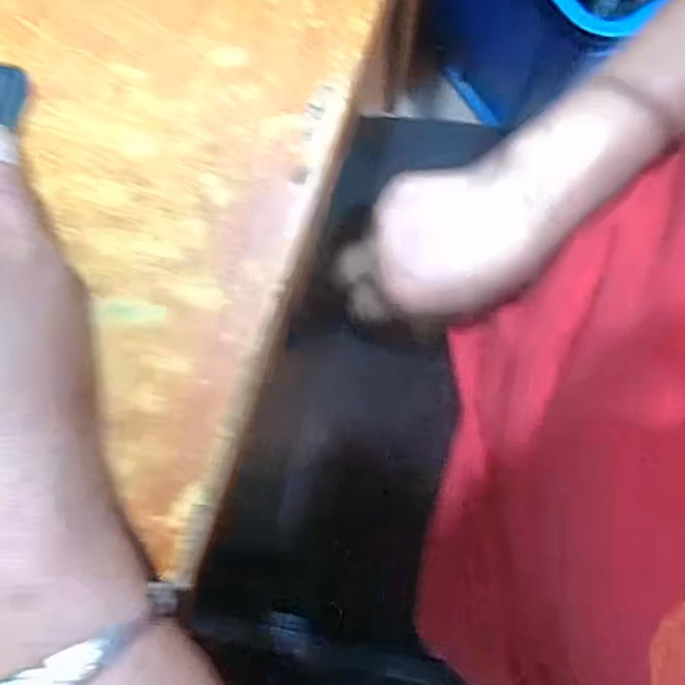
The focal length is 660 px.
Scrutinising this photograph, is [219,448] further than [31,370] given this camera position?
Yes

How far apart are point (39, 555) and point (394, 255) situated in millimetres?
212

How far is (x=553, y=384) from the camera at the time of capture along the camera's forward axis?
1.013 feet

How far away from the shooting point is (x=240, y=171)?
0.796ft

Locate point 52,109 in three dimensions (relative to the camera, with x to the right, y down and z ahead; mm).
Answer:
(-112, -91, 249)

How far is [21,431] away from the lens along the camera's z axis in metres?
0.187

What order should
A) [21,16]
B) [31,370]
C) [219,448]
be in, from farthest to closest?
[21,16] > [219,448] > [31,370]

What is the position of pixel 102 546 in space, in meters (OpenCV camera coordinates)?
(-0.065, 0.054, 0.190)

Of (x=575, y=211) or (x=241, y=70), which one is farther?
(x=575, y=211)

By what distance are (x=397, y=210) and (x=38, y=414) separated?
20.7 centimetres

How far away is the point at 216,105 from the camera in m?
0.245

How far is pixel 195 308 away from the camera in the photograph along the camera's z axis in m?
0.237

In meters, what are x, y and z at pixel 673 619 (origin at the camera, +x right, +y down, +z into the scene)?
(0.089, 0.074, 0.183)

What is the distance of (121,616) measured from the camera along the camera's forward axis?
0.187 meters

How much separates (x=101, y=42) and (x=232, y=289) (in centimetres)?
11.6

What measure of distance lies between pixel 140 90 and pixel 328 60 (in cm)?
7.4

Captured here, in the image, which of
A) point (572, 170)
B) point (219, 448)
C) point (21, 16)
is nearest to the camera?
point (219, 448)

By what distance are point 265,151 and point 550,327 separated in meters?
0.166

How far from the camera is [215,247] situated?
0.240m

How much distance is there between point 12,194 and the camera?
21.9 cm

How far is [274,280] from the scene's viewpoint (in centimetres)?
23.7

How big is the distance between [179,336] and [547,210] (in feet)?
0.607

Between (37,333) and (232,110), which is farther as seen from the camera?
(232,110)
